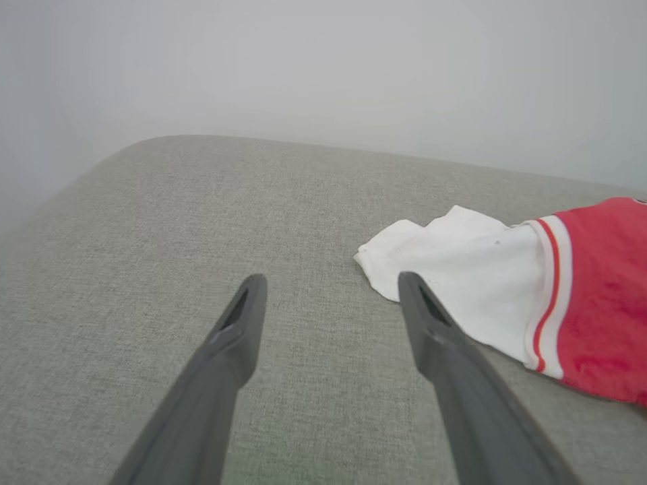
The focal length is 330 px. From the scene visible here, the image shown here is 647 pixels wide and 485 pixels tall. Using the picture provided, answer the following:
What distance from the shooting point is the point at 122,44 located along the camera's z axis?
0.523 meters

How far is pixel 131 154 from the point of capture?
394 millimetres

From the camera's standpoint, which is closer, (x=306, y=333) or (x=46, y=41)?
(x=306, y=333)

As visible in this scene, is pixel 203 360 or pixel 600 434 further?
pixel 600 434

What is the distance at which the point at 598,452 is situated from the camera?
158 mm

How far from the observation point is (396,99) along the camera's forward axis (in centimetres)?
53.1

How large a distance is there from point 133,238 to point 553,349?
29.6 centimetres

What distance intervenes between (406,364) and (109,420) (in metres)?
0.151

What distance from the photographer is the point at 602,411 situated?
170 mm

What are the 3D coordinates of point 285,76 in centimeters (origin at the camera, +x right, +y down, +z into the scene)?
(-6.1, -26.5, 52.5)

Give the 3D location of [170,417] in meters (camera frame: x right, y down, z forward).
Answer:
(-0.028, 0.032, 0.063)

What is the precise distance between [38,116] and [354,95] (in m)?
0.594

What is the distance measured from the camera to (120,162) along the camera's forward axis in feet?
1.231

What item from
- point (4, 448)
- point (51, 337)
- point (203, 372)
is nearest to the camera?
point (203, 372)

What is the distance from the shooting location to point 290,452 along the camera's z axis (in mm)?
155

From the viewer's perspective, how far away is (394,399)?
0.567 ft

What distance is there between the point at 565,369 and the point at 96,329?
0.873 feet

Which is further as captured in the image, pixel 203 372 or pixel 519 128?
pixel 519 128

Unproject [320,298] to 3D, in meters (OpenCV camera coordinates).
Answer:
(-0.002, 0.036, 0.217)

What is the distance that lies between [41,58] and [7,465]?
66.9 cm

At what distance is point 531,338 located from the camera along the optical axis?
7.60 inches

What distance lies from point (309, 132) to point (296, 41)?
0.141 meters

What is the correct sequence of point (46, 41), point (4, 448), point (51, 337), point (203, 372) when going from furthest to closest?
point (46, 41), point (51, 337), point (4, 448), point (203, 372)
